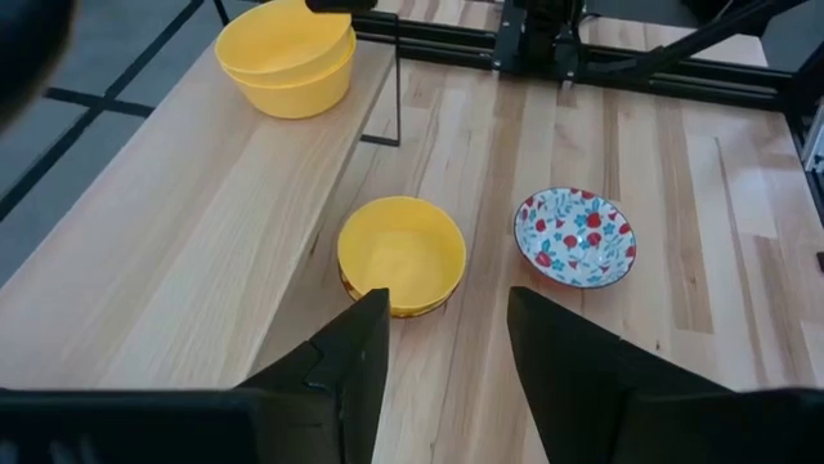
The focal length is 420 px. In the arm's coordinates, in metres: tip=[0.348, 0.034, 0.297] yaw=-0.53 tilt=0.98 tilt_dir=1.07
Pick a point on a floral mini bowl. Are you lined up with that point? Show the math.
Floral mini bowl: pixel (573, 231)
Spot straight below the gripper: below the picture
Gap right in the picture ≈ 0.152 m
Gap up in the picture ≈ 0.231 m
Picture right, in the arm's axes = (cos(yaw), sin(yaw)) = (cos(-0.53), sin(-0.53)) = (0.863, -0.506)
Picture up, in the arm's axes = (-sin(yaw), cos(yaw)) = (0.506, 0.863)
Move = gap right · picture right + gap up · picture up = 0.152 · (0.863, -0.506) + 0.231 · (0.506, 0.863) = (0.248, 0.122) m
Target = tip + move = (0.348, 0.034) + (0.248, 0.122) = (0.596, 0.156) m
Length of the move = √(0.248² + 0.122²) = 0.276 m
Lined up (within 0.02 m)? 0.276 ≥ 0.02, so no
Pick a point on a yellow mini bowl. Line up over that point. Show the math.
Yellow mini bowl: pixel (301, 101)
Spot straight below the gripper: below the picture
Gap right in the picture ≈ -0.113 m
Gap up in the picture ≈ 0.255 m
Picture right, in the arm's axes = (cos(yaw), sin(yaw)) = (cos(-0.53), sin(-0.53)) = (0.863, -0.506)
Picture up, in the arm's axes = (-sin(yaw), cos(yaw)) = (0.506, 0.863)
Move = gap right · picture right + gap up · picture up = -0.113 · (0.863, -0.506) + 0.255 · (0.506, 0.863) = (0.032, 0.277) m
Target = tip + move = (0.348, 0.034) + (0.032, 0.277) = (0.380, 0.311) m
Length of the move = √(0.032² + 0.277²) = 0.279 m
Lined up already (within 0.02 m)? 0.279 ≥ 0.02, so no
